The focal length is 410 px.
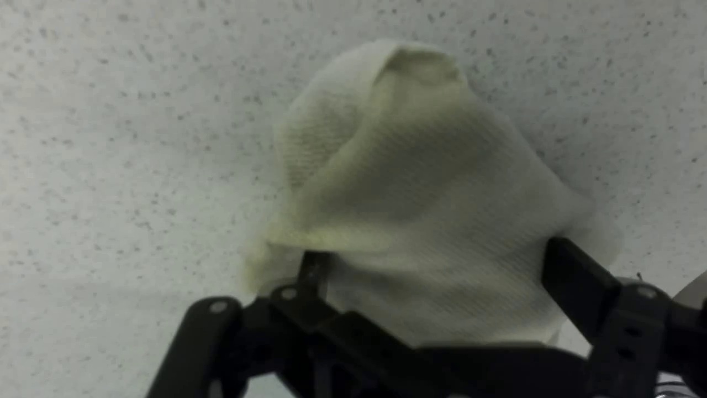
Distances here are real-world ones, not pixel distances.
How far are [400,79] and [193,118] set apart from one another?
0.219 feet

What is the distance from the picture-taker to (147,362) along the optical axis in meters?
0.209

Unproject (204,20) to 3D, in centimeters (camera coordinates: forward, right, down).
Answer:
(11.3, -4.2, -5.0)

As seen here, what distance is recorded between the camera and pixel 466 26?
121mm

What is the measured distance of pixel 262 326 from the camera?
111 mm

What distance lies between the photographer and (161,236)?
15.9 centimetres

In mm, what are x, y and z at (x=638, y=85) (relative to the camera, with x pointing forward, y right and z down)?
(140, 98, -39)

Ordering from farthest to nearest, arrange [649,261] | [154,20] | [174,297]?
[649,261]
[174,297]
[154,20]

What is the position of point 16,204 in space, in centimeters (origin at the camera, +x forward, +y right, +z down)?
(14.2, -11.9, 0.2)

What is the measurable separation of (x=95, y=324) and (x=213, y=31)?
15.0 centimetres

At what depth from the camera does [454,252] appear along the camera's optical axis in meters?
0.143

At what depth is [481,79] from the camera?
132mm

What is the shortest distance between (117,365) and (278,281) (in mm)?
116

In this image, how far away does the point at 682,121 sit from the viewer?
0.497 ft

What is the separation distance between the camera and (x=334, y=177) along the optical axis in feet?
0.426

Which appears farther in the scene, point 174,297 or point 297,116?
point 174,297

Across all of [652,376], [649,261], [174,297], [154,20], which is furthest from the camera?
[649,261]

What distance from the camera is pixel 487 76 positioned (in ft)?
0.432

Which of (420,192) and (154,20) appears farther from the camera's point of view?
(420,192)

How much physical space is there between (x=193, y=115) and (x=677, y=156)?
0.601 ft

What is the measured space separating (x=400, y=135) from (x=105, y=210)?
0.110 m

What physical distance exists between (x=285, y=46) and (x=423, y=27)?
0.041 metres
